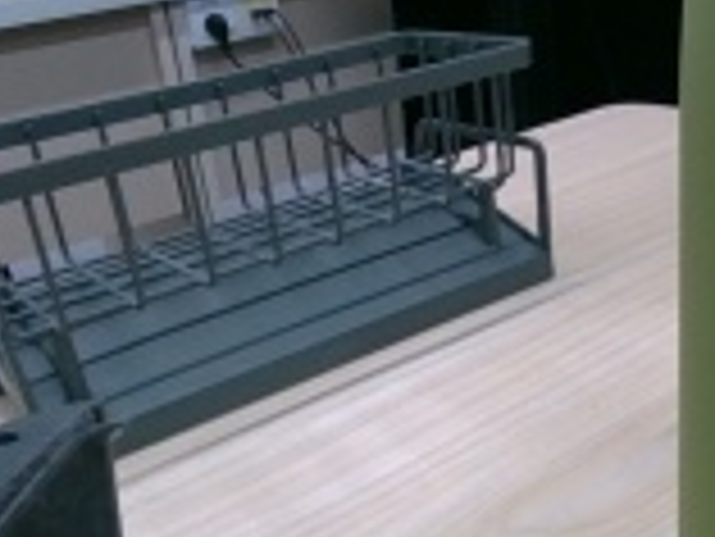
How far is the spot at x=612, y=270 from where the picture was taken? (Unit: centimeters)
44.0 centimeters.
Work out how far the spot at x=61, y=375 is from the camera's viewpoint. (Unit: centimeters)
Somewhere near 34.8 centimeters.
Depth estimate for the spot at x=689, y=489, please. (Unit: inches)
That's 7.1 inches.
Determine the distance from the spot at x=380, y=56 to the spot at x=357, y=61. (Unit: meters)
That's roughly 0.011 meters.
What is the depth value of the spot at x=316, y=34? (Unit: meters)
1.931 meters from the camera.
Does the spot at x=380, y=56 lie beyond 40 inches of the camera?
nope
